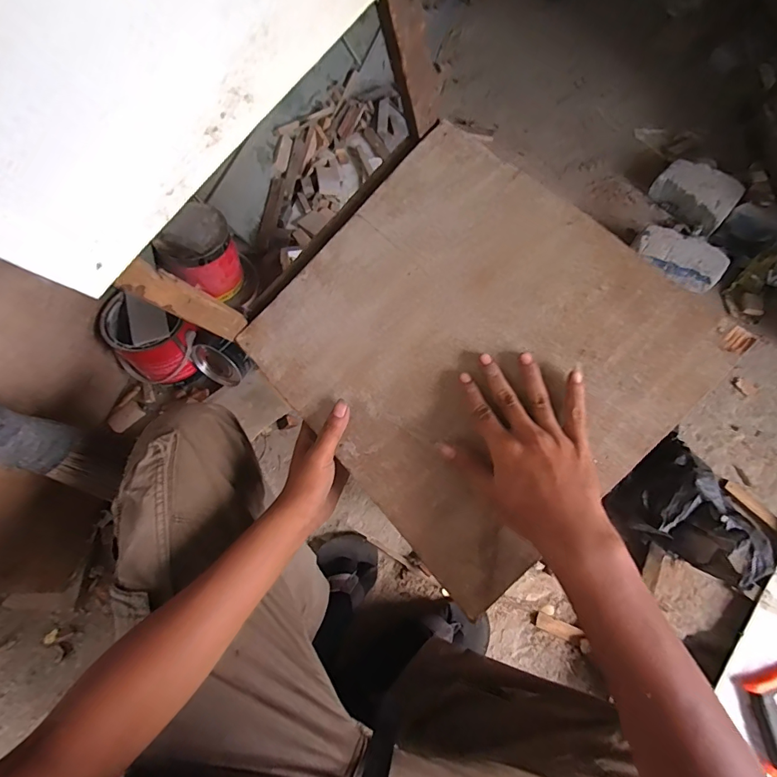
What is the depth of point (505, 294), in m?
0.416
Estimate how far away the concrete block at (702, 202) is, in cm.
114.1
